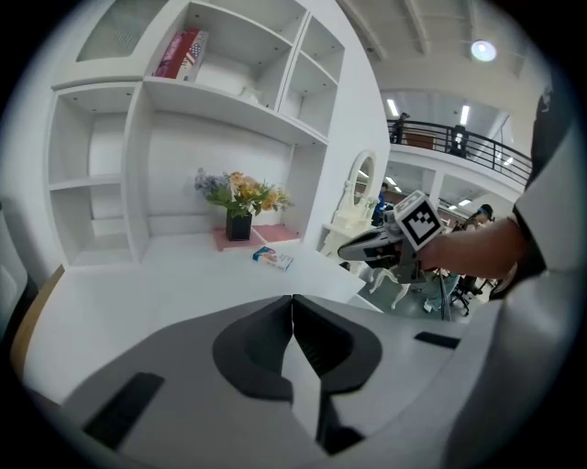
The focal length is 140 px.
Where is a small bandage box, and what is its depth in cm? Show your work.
Pixel: (266, 255)
Endpoints: (256, 251), (289, 264)
Apparent size = √((289 − 256)² + (264 − 251)²) = 35 px
Physical size ≈ 13.5 cm
Distance = focal length × physical size ÷ apparent size = 140 × 13.5 ÷ 35 = 54.0 cm
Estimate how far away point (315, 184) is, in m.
0.651
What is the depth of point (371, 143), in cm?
131.5
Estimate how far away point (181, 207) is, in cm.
50.3
